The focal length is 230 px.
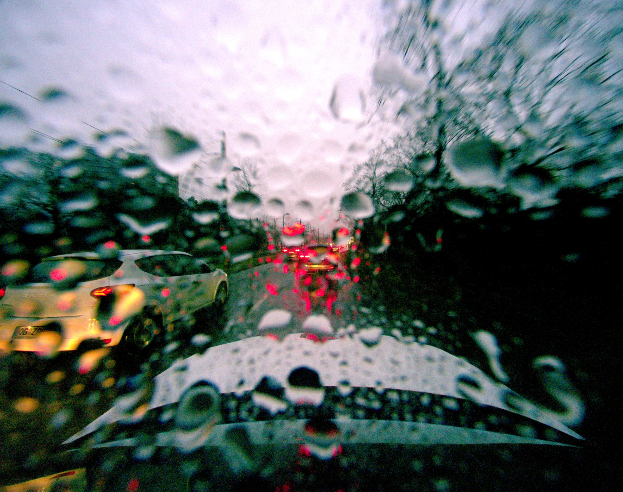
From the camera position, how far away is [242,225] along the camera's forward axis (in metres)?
69.0

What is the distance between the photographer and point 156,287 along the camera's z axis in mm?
3687

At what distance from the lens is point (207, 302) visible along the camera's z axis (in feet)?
16.4

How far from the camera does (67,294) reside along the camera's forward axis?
2541 millimetres

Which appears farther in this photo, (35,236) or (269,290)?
(35,236)

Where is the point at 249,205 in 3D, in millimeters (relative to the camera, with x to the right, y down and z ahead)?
(-5667, -3342, 19956)

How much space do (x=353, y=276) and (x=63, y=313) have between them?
9.88 metres

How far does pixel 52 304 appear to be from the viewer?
7.96ft

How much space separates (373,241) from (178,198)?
81.0ft

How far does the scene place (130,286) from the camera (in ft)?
10.4

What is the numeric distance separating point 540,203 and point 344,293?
8435 millimetres

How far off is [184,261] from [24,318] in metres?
2.36

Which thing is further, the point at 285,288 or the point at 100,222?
the point at 100,222

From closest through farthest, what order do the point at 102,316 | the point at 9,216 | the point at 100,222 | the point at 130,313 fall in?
the point at 102,316
the point at 130,313
the point at 9,216
the point at 100,222

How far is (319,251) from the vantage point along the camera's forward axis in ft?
33.3

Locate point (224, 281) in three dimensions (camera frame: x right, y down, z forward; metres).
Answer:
(-2.17, 0.86, 5.52)

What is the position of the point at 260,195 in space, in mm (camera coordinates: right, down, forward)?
(-4883, -4325, 20706)

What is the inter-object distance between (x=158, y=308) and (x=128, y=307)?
1.85 feet

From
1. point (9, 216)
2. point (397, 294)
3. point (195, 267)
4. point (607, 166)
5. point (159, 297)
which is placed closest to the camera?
point (159, 297)

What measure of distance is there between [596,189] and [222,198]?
1752cm

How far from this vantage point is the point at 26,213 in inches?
1047

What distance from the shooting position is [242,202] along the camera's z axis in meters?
19.7

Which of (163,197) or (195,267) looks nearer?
(195,267)
